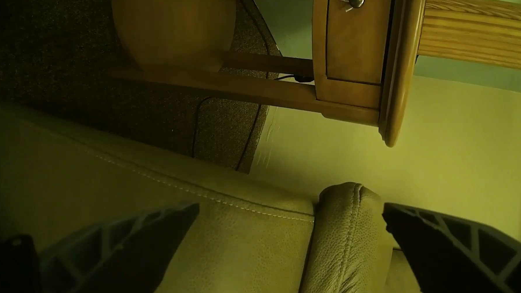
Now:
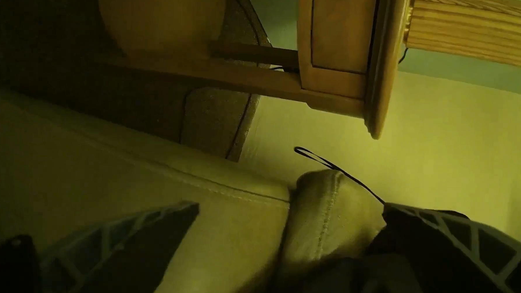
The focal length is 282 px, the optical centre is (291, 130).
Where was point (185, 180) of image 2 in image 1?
[215, 198]
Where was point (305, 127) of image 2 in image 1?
[316, 133]
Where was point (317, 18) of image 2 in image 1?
[331, 32]
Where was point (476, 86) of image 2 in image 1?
[487, 88]
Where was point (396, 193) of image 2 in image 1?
[408, 197]
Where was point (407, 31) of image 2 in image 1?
[419, 41]
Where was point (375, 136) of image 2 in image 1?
[390, 144]
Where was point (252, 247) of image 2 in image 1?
[279, 260]
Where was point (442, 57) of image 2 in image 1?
[452, 60]
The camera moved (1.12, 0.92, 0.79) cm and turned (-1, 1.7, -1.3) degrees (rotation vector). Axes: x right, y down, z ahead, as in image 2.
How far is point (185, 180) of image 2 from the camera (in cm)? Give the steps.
Match in image 1: (215, 198)
Lens distortion: small
Without the rotation = (215, 198) rotated by (1, -1.7, 1.3) degrees = (205, 192)
Shift in x = 205 - 185 = 20 px
Pixels from centre = 205 - 291 = -86 px
Depth = (focal length × move right - pixels from centre × move ahead) / shift = (282 × 1.12 - (-86) × 0.79) / 20 = (315.84 - (-67.94)) / 20 = 383.78 / 20 = 19.2 cm
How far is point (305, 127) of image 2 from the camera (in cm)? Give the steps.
Match in image 1: (316, 133)
Lens distortion: small
Without the rotation = (316, 133) rotated by (1, -1.7, 1.3) degrees = (308, 129)
Shift in x = 308 - 305 = 3 px, too small to triangulate
Depth by eye ≈ 138.7 cm
